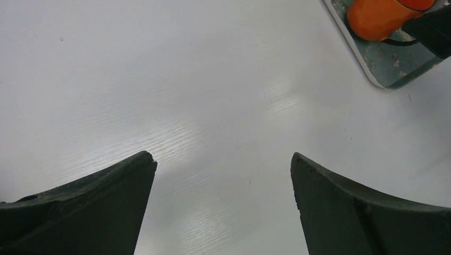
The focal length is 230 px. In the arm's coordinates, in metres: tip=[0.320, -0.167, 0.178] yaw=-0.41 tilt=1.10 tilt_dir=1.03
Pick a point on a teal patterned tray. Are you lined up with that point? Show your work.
Teal patterned tray: at (393, 65)
Spot straight below the gripper: (196, 165)
Offset right in the picture: about 0.352 m
Offset up in the picture: about 0.187 m
Picture right, in the arm's axes = (cos(yaw), sin(yaw)) = (cos(-0.41), sin(-0.41)) = (0.917, -0.399)
Picture up, in the arm's axes = (-sin(yaw), cos(yaw)) = (0.399, 0.917)
Move = offset right * picture right + offset up * picture up = 0.352 * (0.917, -0.399) + 0.187 * (0.399, 0.917) = (0.397, 0.031) m
New position = tip + move = (0.320, -0.167) + (0.397, 0.031) = (0.717, -0.136) m
Length of the move = sqrt(0.397^2 + 0.031^2) = 0.398 m
Lined up (within 0.02 m)? 0.398 >= 0.02, so no
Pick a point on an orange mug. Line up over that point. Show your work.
Orange mug: at (376, 16)
Spot straight below the gripper: (196, 165)
Offset right in the picture: about 0.261 m
Offset up in the picture: about 0.228 m
Picture right, in the arm's axes = (cos(yaw), sin(yaw)) = (cos(-0.41), sin(-0.41)) = (0.917, -0.399)
Picture up, in the arm's axes = (-sin(yaw), cos(yaw)) = (0.399, 0.917)
Move = offset right * picture right + offset up * picture up = 0.261 * (0.917, -0.399) + 0.228 * (0.399, 0.917) = (0.330, 0.105) m
New position = tip + move = (0.320, -0.167) + (0.330, 0.105) = (0.650, -0.062) m
Length of the move = sqrt(0.330^2 + 0.105^2) = 0.346 m
Already lined up (within 0.02 m)? 0.346 >= 0.02, so no
